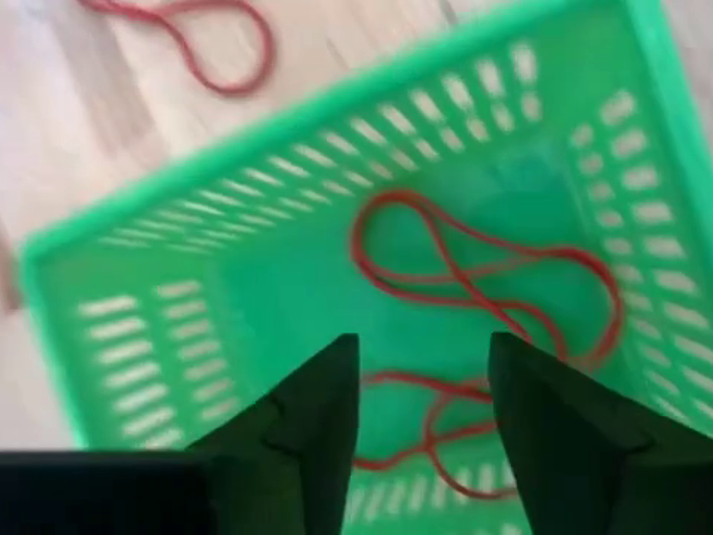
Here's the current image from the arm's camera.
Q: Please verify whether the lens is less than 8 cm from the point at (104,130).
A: no
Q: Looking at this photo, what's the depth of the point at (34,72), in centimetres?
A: Its depth is about 19.9 cm.
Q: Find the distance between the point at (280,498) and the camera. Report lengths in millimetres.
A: Somewhere near 49 mm.
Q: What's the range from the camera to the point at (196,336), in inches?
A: It's 6.4 in away.
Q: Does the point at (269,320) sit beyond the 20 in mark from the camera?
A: no
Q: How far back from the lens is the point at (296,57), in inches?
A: Depth: 6.2 in.
